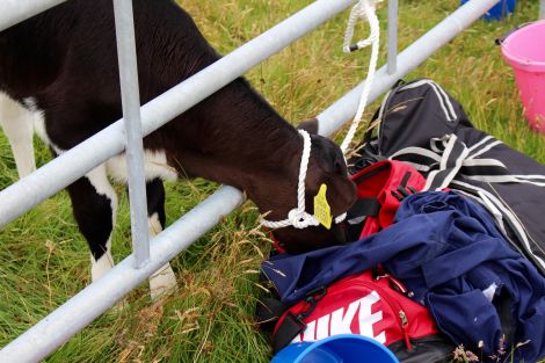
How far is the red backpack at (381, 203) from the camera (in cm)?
350.6
